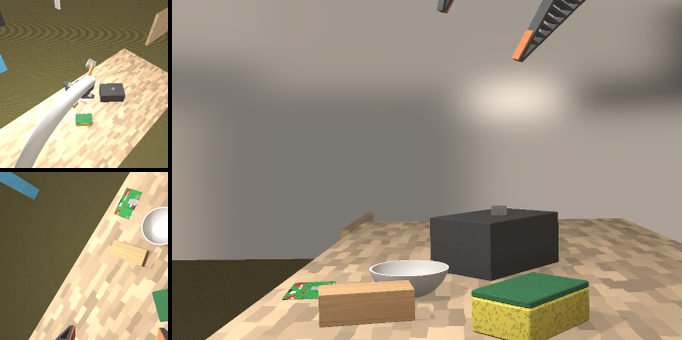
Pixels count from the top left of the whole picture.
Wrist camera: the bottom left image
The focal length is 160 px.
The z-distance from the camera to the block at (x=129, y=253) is 40.7 cm.
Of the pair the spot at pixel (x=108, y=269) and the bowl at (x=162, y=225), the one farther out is the spot at pixel (x=108, y=269).
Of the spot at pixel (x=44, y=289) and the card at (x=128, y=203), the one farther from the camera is the spot at pixel (x=44, y=289).
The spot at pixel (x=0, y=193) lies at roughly 231.3 cm from the camera.
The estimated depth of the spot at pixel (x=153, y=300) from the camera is 39.0 cm.
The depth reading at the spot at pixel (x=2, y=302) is 200.1 cm.
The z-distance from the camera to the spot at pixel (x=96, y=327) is 46.7 cm.
